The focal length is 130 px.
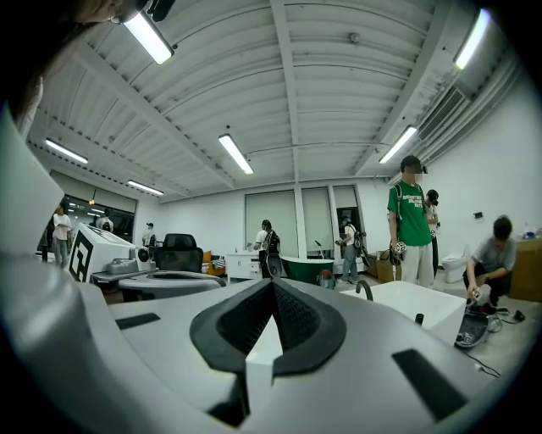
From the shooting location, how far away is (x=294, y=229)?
3.599m

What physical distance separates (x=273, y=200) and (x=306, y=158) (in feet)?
5.113

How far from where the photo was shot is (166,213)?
4477mm

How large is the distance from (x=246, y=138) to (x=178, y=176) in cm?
251.6

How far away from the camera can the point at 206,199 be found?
4196 mm

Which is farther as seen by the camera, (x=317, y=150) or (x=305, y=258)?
(x=305, y=258)

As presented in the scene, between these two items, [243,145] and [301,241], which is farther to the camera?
[301,241]

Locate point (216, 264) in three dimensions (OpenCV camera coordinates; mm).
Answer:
(-1527, 1351, 3180)

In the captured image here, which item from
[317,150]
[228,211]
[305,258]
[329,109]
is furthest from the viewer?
[228,211]

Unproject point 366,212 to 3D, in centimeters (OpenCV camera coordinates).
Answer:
(268.3, -8.1, 318.8)

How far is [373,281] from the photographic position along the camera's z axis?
2230 millimetres

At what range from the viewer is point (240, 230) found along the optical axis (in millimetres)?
3776

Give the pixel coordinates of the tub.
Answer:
(406, 301)

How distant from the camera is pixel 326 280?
6.807ft

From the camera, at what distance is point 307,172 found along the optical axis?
3.480 metres

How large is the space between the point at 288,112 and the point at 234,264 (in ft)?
11.437

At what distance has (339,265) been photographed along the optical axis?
3070mm

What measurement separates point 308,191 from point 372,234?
2.226m
